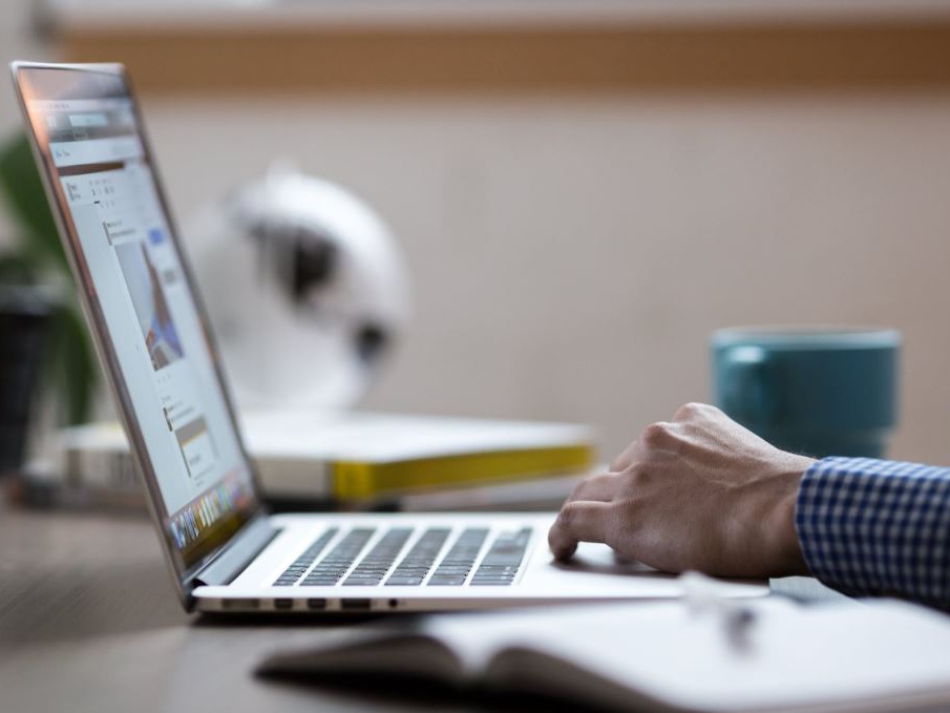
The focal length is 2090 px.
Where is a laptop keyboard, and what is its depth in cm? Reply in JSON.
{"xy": [412, 561], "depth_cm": 87.6}
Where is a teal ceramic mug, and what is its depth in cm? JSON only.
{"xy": [811, 386], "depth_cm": 101.7}
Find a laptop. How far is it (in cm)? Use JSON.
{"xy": [204, 411], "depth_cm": 94.0}
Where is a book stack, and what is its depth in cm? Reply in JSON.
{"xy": [347, 464], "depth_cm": 110.5}
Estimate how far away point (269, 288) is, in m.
1.375
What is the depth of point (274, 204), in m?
1.387
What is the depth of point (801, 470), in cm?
82.3
